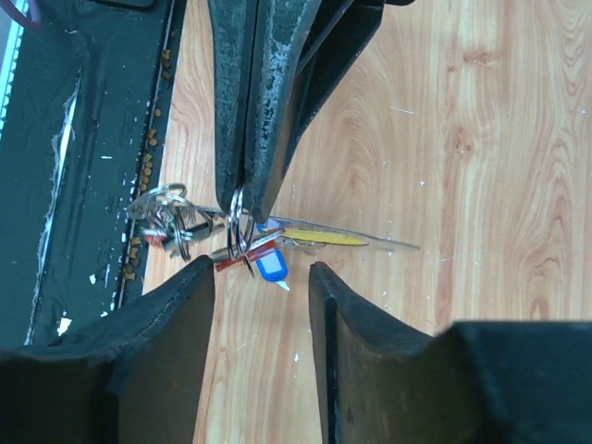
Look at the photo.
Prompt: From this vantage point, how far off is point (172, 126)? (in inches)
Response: Around 13.7 in.

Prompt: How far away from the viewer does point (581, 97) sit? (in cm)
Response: Estimated at 40.3 cm.

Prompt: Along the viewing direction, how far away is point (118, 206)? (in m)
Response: About 0.335 m from the camera.

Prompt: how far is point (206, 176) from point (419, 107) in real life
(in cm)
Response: About 20.9 cm, straight-line.

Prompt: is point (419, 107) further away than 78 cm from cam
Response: No

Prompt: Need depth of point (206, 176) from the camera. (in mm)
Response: Around 347 mm.

